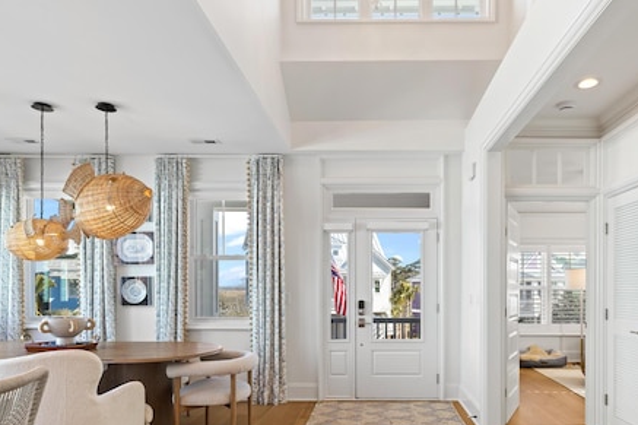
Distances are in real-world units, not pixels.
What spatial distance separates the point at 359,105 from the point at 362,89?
25 cm

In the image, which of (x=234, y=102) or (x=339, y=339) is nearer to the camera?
(x=234, y=102)

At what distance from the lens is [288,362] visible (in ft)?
18.7

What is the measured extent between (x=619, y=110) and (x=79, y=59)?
12.8 feet

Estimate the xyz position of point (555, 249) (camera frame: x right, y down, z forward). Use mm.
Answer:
(3670, 565, 7871)

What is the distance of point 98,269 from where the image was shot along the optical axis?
5816 millimetres

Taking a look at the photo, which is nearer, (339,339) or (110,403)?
(110,403)

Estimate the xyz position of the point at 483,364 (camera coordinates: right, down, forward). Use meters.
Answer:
(1.39, 1.28, 4.30)

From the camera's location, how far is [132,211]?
3908 millimetres

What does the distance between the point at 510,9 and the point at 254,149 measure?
2.80 metres

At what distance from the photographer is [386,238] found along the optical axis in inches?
226

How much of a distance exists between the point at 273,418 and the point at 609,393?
2988 millimetres

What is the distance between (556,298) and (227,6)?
266 inches

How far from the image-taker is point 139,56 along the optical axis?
3255 millimetres

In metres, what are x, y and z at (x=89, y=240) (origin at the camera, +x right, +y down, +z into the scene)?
(-2.35, 0.30, 5.82)

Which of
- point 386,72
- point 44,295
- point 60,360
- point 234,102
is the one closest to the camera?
point 60,360

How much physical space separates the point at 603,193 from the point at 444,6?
223 cm

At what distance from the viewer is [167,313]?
5.68 meters

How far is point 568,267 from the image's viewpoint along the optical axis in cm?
783

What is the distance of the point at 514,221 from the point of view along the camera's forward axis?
5.14 metres

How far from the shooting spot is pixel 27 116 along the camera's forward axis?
4.63m

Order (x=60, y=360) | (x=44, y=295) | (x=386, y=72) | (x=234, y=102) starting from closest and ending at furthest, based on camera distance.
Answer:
(x=60, y=360), (x=234, y=102), (x=386, y=72), (x=44, y=295)
